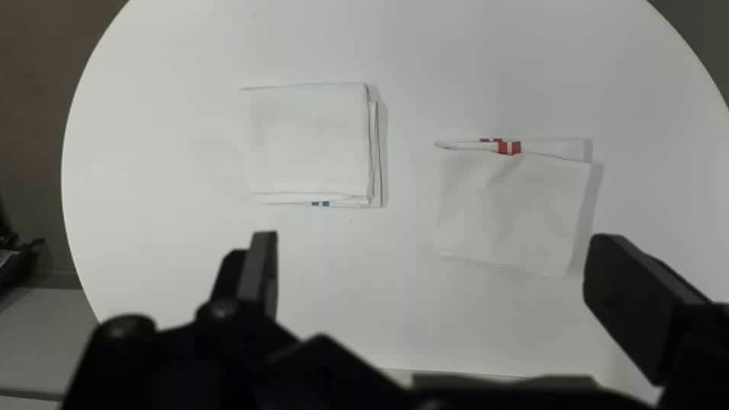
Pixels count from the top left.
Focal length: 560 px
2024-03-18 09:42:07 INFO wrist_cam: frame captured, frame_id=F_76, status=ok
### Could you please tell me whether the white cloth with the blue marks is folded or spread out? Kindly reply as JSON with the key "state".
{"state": "folded"}

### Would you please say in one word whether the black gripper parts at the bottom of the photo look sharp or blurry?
Blurry

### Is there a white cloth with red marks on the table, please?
Yes, there is.

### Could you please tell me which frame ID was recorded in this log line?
The recorded frame ID is F_76.

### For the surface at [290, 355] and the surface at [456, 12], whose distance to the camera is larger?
surface at [456, 12]

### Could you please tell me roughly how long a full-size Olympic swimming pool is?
An Olympic swimming pool is 50 metres long.

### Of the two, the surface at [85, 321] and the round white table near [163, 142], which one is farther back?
surface at [85, 321]

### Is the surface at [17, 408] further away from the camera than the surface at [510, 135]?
Yes.

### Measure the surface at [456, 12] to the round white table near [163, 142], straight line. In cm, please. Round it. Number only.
42

